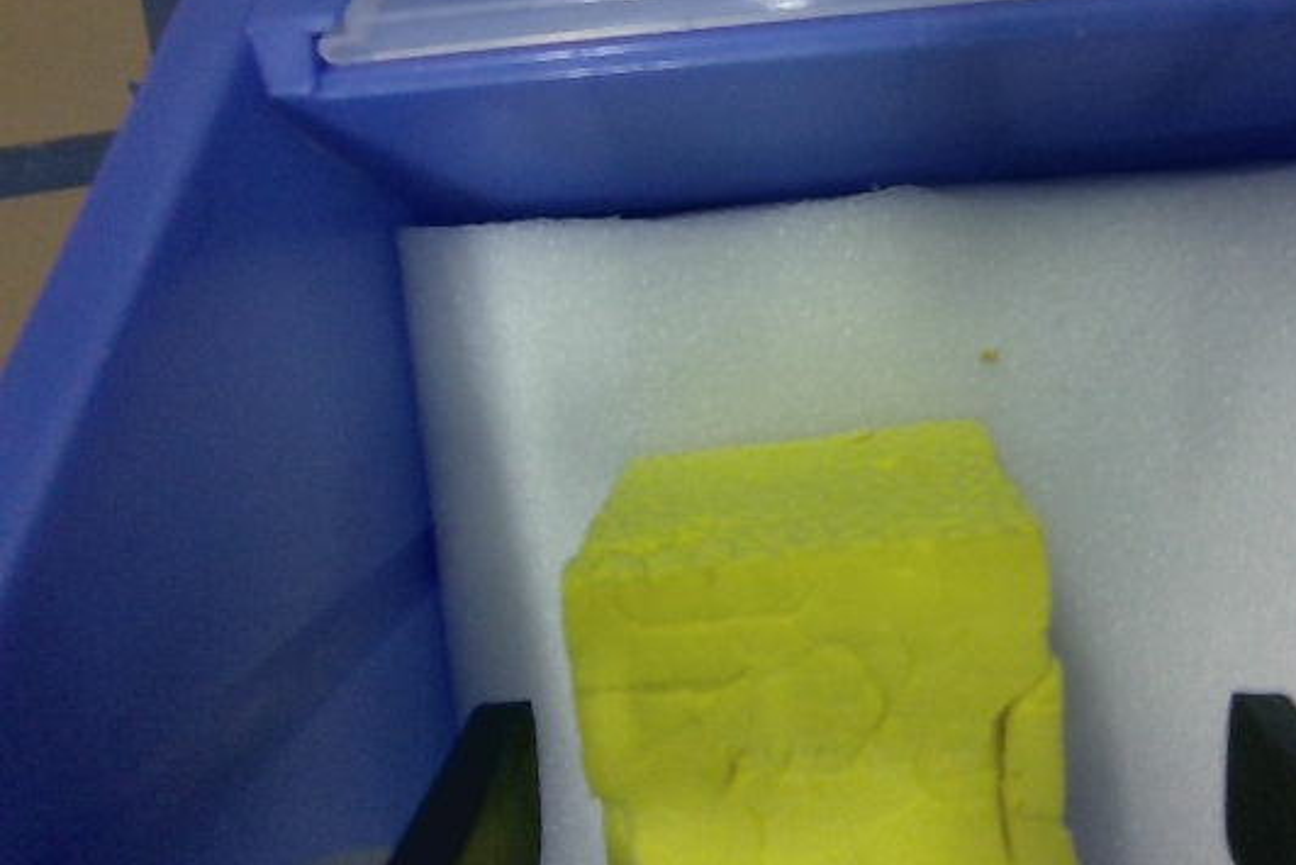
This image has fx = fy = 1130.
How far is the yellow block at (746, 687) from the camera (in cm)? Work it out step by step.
Actual size ≈ 5.7 cm
Opposite edges: (575, 705), (1055, 657)
Apparent size = sqrt((1055 - 575)^2 + (705 - 657)^2) = 482 px
Distance = focal length * actual size / apparent size = 1130 * 5.7 / 482 = 13.4 cm
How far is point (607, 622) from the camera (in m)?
0.132
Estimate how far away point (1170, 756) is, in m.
0.194
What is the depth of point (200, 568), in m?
0.133
